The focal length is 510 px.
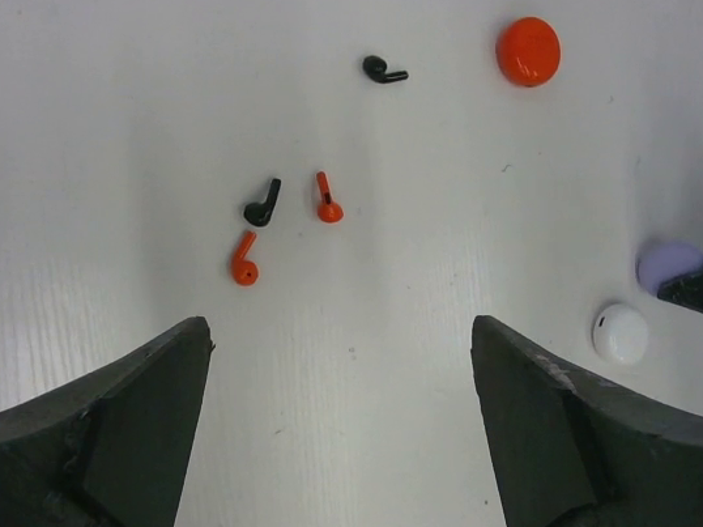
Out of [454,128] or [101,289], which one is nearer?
[101,289]

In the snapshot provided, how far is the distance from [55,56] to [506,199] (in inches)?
11.84

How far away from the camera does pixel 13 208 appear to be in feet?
0.85

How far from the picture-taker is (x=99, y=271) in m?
0.28

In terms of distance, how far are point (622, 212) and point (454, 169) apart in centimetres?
16.6

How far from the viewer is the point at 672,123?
44.5 centimetres

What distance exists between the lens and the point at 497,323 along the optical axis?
0.14 m

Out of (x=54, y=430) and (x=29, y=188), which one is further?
(x=29, y=188)

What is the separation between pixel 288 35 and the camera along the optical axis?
1.036 ft

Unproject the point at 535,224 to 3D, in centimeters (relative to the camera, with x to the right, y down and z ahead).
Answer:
(13.9, -3.0, 38.7)

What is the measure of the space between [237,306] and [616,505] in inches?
10.06

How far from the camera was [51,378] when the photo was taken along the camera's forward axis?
0.27 m

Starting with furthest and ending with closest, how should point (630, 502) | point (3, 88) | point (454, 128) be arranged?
point (454, 128), point (3, 88), point (630, 502)

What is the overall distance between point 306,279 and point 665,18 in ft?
1.30

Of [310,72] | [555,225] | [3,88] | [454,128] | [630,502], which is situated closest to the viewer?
[630,502]

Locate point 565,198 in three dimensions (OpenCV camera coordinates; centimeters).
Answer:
(16.7, -5.1, 39.8)

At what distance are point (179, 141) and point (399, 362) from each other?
19.6 cm

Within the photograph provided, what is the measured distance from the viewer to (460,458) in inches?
14.23

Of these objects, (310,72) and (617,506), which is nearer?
(617,506)

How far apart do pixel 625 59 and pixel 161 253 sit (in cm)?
39.9

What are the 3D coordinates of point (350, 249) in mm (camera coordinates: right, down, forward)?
(-1, -9, 331)

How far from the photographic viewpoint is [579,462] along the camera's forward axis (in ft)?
0.27

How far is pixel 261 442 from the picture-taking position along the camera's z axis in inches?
12.15
